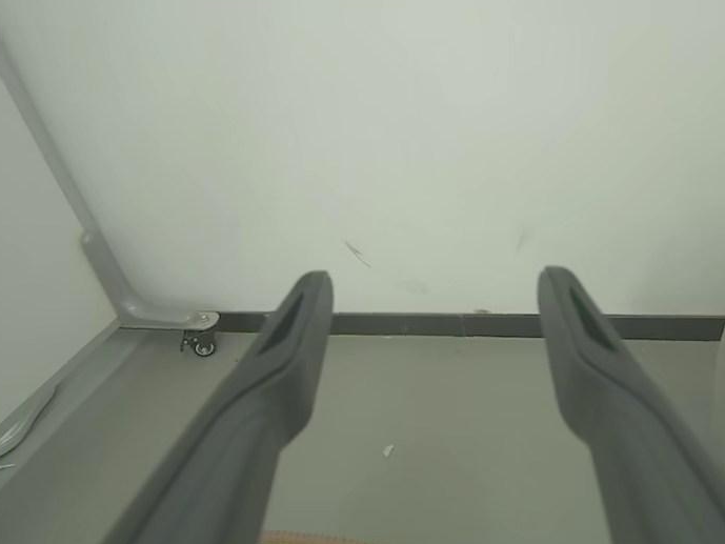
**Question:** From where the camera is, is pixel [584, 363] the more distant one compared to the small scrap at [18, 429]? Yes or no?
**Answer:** no

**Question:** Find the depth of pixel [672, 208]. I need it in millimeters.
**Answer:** 609 mm

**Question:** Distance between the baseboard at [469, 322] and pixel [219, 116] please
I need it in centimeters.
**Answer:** 47.5 cm

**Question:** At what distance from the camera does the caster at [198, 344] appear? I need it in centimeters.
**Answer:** 94.4 cm

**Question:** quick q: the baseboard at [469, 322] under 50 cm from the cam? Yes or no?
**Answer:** no

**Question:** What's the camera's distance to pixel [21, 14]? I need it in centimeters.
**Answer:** 74.6 cm

